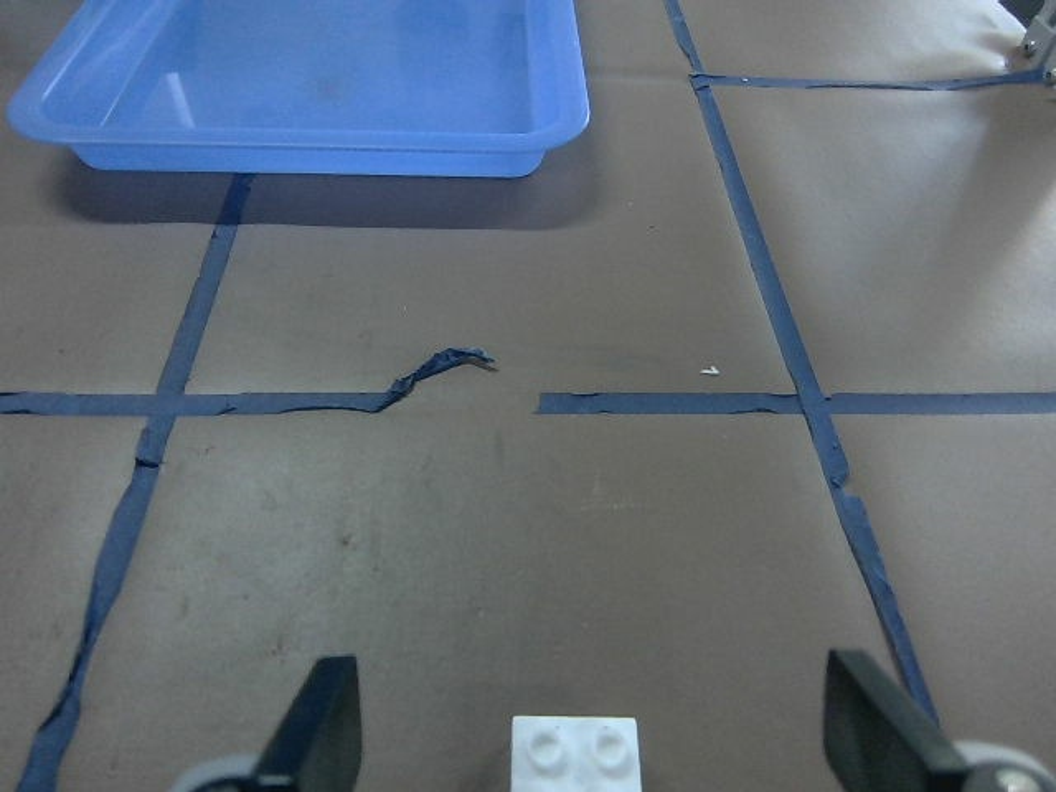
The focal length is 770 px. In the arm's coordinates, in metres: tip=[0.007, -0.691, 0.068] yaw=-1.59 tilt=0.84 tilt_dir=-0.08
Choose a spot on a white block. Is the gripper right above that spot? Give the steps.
White block: pixel (558, 754)
Going straight down, the gripper lands at: (570, 736)
Error right in the image ≈ -0.003 m
Error up in the image ≈ -0.005 m
Image right, in the arm's axes = (cos(yaw), sin(yaw)) = (cos(-1.59), sin(-1.59)) = (-0.019, -1.000)
Image up, in the arm's axes = (-sin(yaw), cos(yaw)) = (1.000, -0.019)
Move = error right × image right + error up × image up = -0.003 × (-0.019, -1.000) + (-0.005) × (1.000, -0.019) = (-0.005, 0.003) m
Target = tip + move = (0.007, -0.691) + (-0.005, 0.003) = (0.002, -0.688) m
Length of the move = √((-0.005)² + 0.003²) = 0.006 m
Lined up (within 0.02 m)? 0.006 < 0.02, so yes
